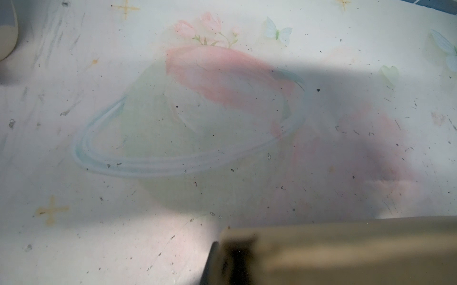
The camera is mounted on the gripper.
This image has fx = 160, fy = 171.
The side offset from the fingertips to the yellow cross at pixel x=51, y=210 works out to 15.3 centimetres to the left.
